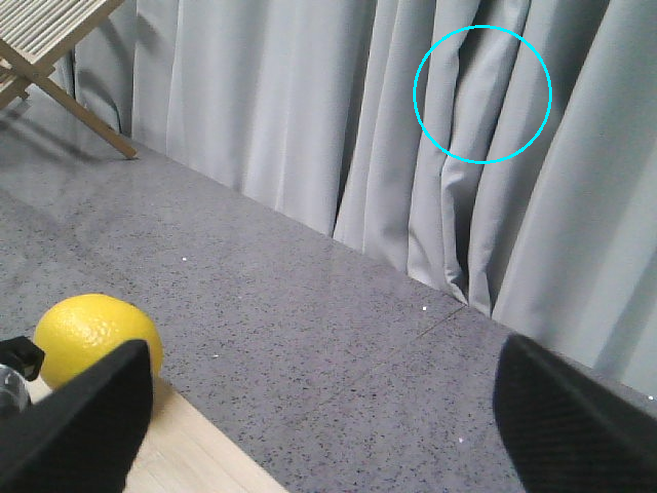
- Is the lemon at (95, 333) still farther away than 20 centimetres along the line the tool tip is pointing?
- no
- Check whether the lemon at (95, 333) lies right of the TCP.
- no
